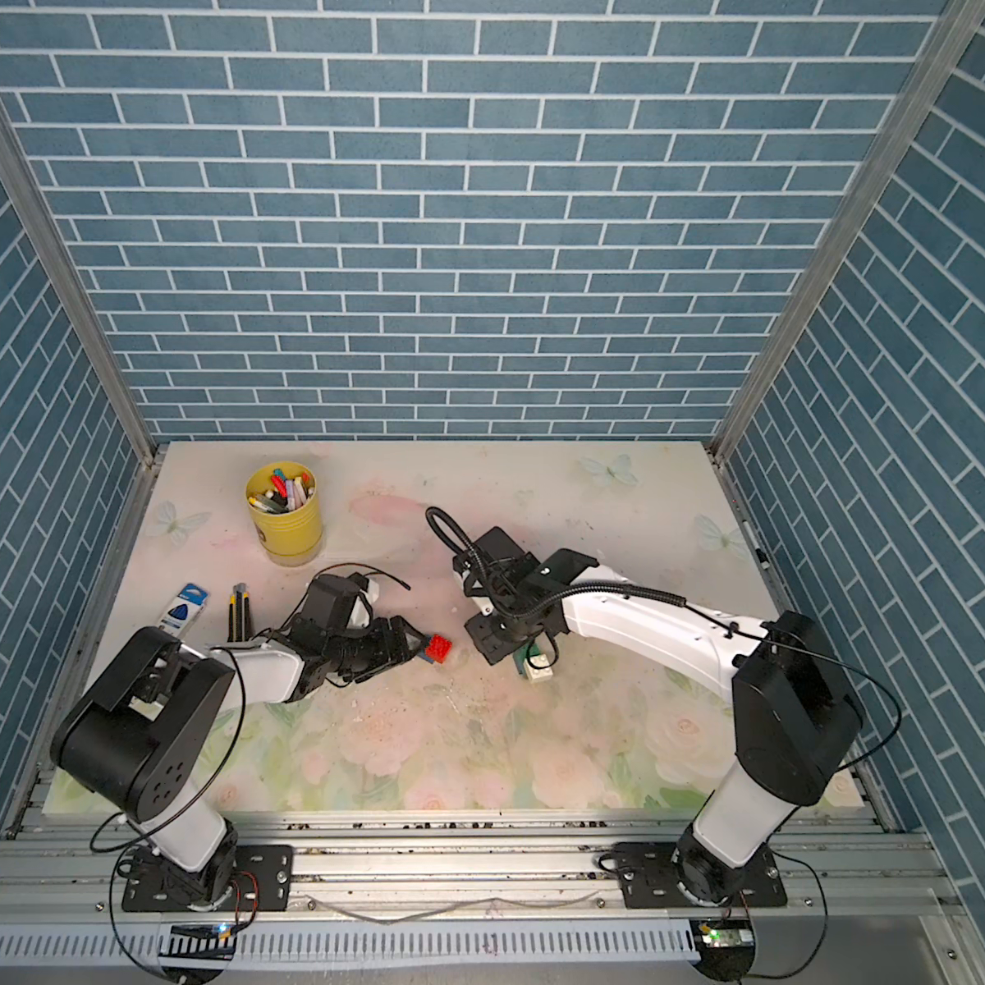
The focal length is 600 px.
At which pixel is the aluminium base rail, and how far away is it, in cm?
(376, 897), 74.3 cm
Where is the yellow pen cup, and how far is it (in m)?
(284, 499), 1.010 m
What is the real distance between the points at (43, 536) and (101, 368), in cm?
33.6
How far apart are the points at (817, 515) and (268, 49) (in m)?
1.049
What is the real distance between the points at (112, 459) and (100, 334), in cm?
23.8
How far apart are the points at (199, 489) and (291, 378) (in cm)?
28.4
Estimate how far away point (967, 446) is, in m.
0.725
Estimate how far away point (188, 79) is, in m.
0.768
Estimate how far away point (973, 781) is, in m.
0.718
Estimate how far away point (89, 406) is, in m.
1.069
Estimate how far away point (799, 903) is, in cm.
74.0
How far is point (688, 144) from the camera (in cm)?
83.4
